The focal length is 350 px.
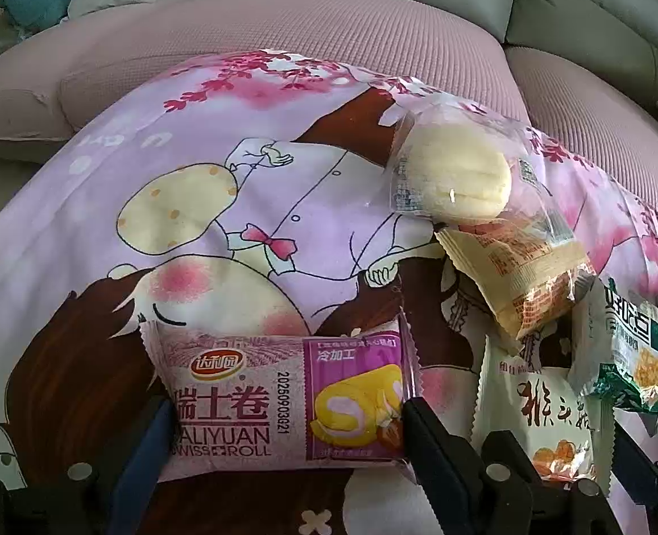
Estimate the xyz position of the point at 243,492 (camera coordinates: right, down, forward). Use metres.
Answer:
(-0.030, 0.082, 0.106)

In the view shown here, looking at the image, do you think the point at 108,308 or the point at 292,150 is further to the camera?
the point at 292,150

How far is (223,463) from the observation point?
9.3 centimetres

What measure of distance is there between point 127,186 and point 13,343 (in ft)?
0.362

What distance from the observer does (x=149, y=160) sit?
19.1 cm

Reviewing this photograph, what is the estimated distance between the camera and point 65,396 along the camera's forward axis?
0.357 feet

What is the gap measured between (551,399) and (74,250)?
0.244m

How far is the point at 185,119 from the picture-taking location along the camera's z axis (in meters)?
0.221

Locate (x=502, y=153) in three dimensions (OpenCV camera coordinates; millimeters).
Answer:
(85, -57, 150)

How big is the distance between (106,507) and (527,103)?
1.948 ft

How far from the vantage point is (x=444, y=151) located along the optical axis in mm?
157

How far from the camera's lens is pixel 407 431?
10.0 cm

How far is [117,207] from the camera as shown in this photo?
0.550 feet

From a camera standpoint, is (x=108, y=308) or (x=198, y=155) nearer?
(x=108, y=308)

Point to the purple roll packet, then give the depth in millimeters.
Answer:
[280, 397], 99 millimeters

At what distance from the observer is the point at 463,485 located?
0.067 metres

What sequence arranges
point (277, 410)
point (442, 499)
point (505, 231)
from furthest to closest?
point (505, 231) → point (277, 410) → point (442, 499)

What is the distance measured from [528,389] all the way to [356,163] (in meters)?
0.148
